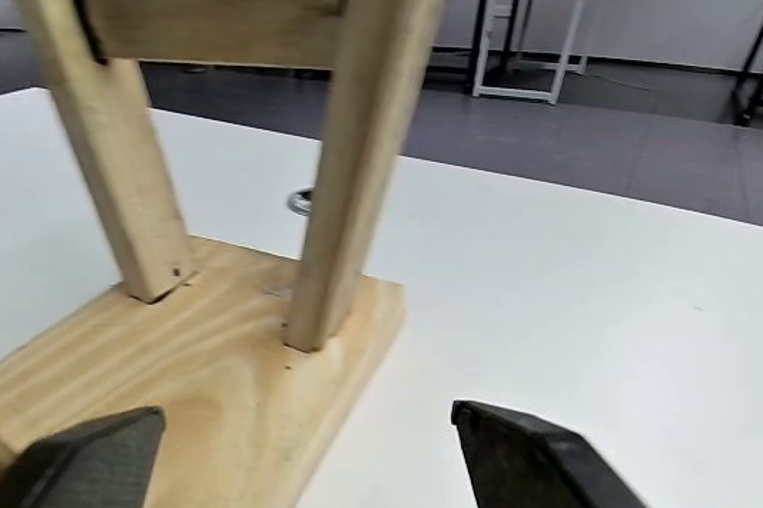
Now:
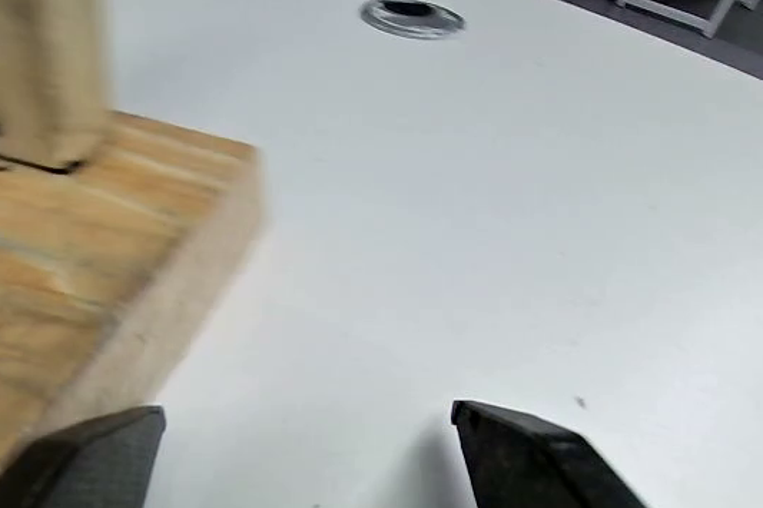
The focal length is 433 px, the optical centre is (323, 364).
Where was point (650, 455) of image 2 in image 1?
hidden
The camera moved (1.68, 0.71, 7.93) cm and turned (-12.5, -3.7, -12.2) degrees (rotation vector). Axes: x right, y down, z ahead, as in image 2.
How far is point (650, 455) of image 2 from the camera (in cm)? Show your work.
Same point in image 1: hidden, so can't triangulate
Depth ~ 11.5 cm
